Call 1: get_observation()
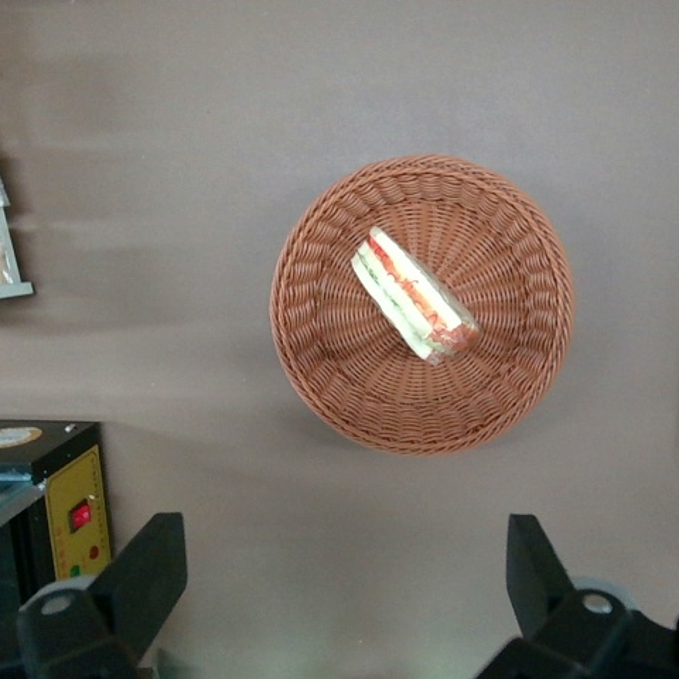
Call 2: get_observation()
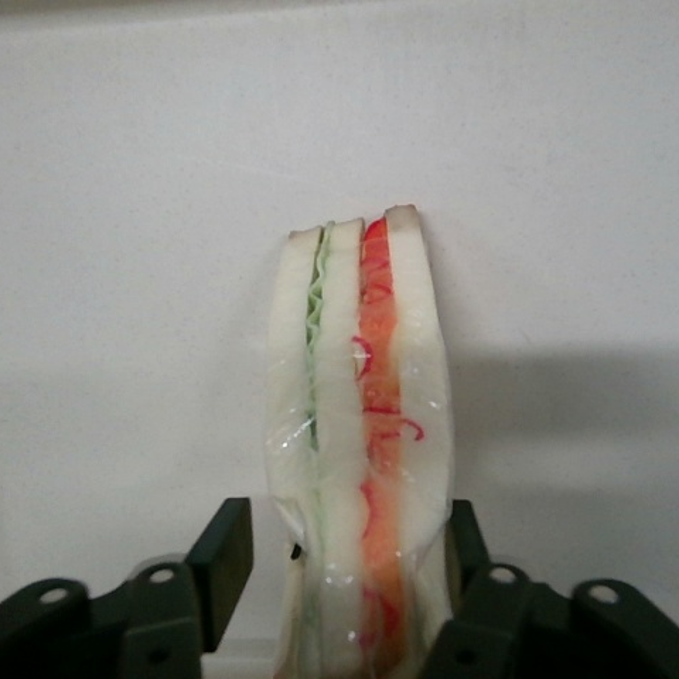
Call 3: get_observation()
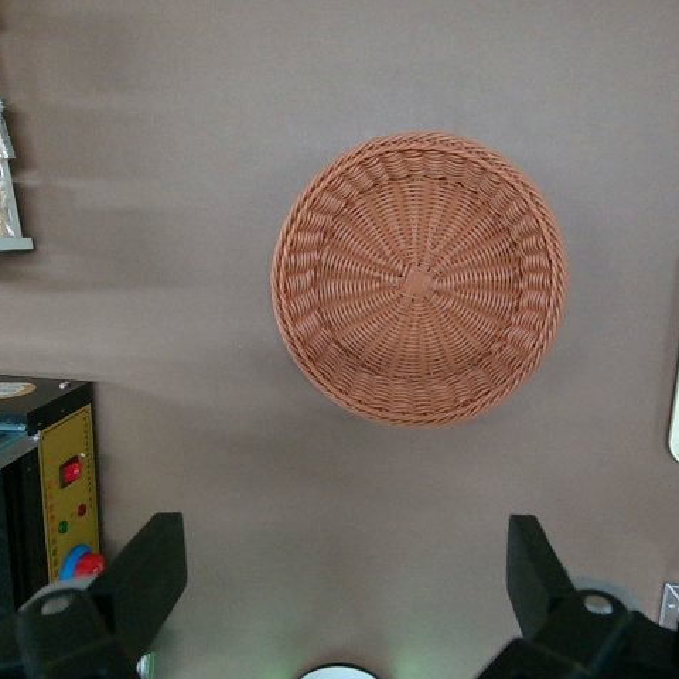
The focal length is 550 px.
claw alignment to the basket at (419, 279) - Right: 4.4 centimeters, then up: 5.3 centimeters
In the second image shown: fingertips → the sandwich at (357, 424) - 3.9 centimeters
